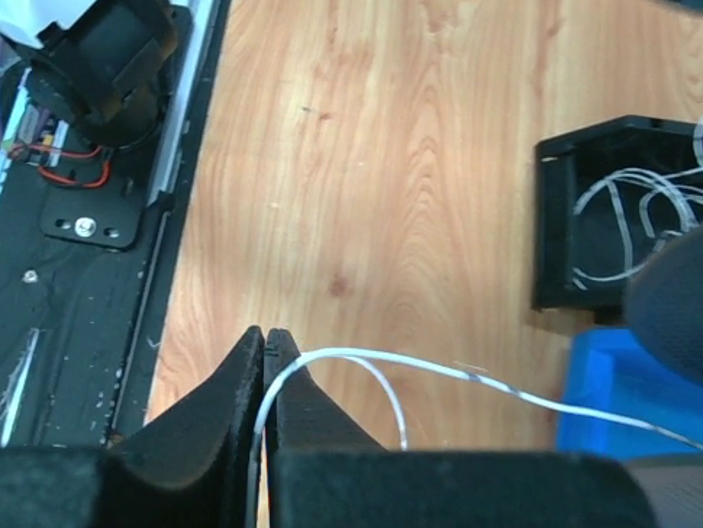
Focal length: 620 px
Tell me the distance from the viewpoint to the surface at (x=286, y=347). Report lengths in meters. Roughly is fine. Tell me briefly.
That's 0.13 metres.
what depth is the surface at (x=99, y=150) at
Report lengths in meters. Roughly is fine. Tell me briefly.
Approximately 0.43 metres.
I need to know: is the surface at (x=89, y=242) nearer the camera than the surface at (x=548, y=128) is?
yes
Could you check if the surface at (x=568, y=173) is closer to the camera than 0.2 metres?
no
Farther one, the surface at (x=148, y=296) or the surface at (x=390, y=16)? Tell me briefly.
The surface at (x=390, y=16) is farther.
